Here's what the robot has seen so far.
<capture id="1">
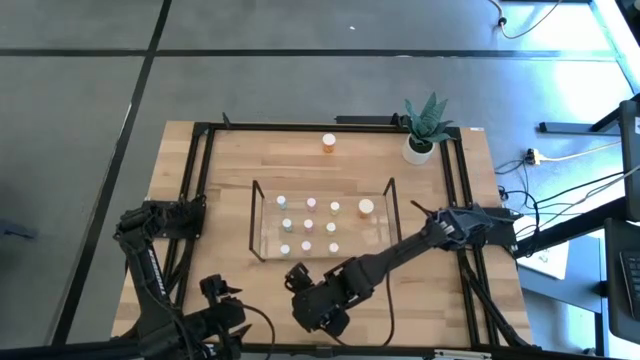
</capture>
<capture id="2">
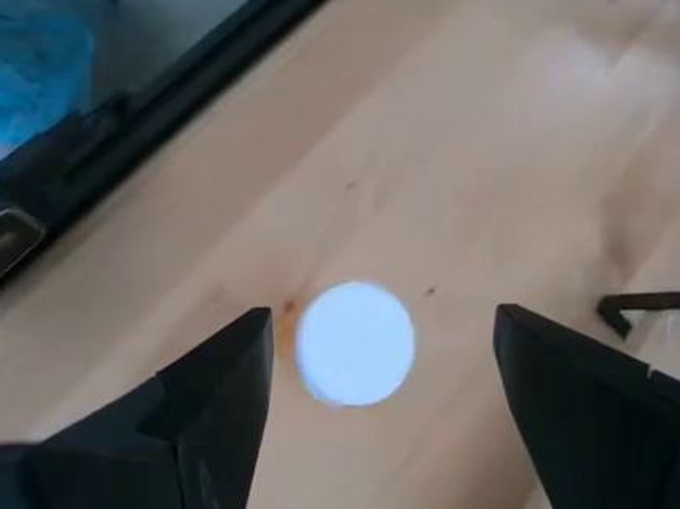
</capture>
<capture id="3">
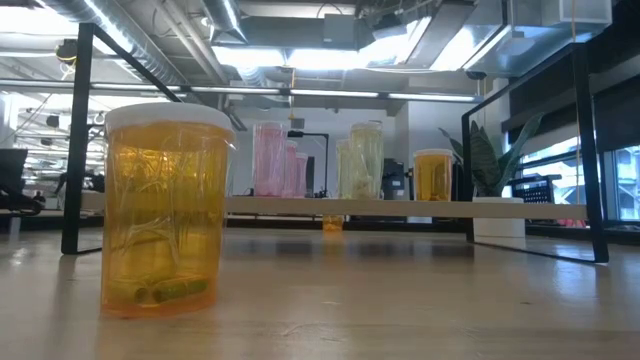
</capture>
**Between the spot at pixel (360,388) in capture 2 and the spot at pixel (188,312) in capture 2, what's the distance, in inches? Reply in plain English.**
~3.9 inches

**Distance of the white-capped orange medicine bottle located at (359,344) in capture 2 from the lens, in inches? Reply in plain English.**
7.6 inches.

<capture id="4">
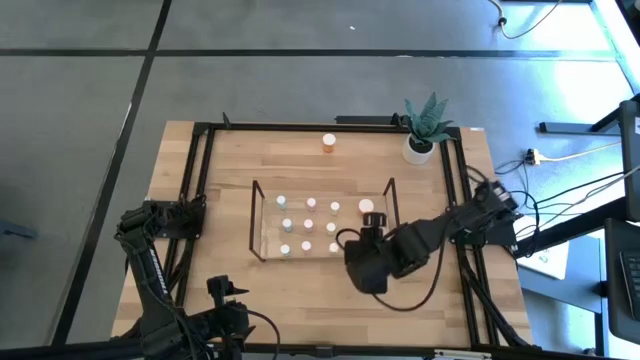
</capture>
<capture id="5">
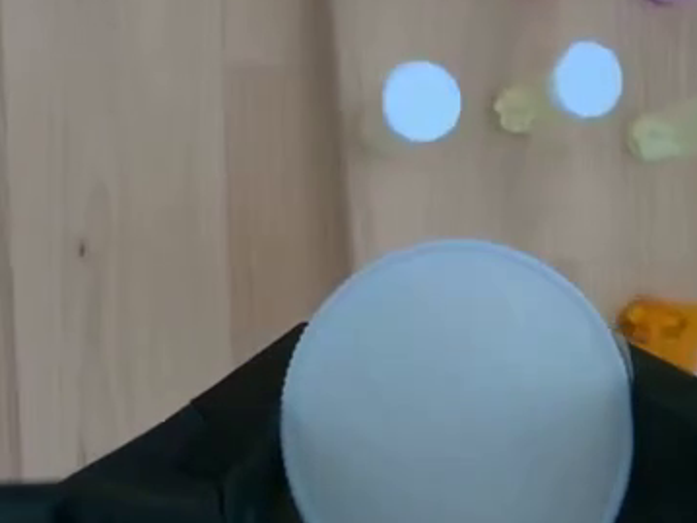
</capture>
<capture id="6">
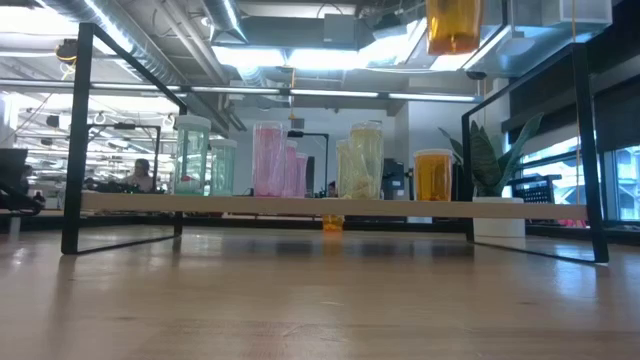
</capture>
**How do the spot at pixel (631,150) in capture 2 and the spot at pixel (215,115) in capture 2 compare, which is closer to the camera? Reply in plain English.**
The spot at pixel (215,115) in capture 2, it seems.

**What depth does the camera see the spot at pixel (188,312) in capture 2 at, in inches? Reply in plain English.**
Close to 9.6 inches.

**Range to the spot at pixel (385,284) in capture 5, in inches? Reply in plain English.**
Depth: 3.2 inches.

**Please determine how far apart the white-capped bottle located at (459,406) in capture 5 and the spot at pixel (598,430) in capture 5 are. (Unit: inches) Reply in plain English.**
Around 0.7 inches.

